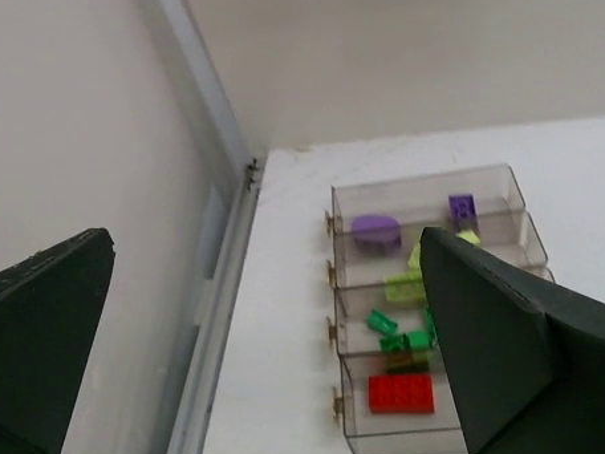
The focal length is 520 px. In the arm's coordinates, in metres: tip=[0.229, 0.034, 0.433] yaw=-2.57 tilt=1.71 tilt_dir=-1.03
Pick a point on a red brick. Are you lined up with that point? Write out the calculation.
Red brick: pixel (401, 392)
Spot straight below the gripper: below the picture
Error right in the picture ~ 0.026 m
Error up in the picture ~ 0.138 m
Picture right, in the arm's axes = (cos(yaw), sin(yaw)) = (cos(-2.57), sin(-2.57)) = (-0.841, -0.541)
Picture up, in the arm's axes = (-sin(yaw), cos(yaw)) = (0.541, -0.841)
Move = error right * picture right + error up * picture up = 0.026 * (-0.841, -0.541) + 0.138 * (0.541, -0.841) = (0.053, -0.130) m
Target = tip + move = (0.229, 0.034) + (0.053, -0.130) = (0.282, -0.096) m
Distance to move = sqrt(0.053**2 + (-0.130)**2) = 0.140 m
Lined up (within 0.02 m)? 0.140 >= 0.02, so no
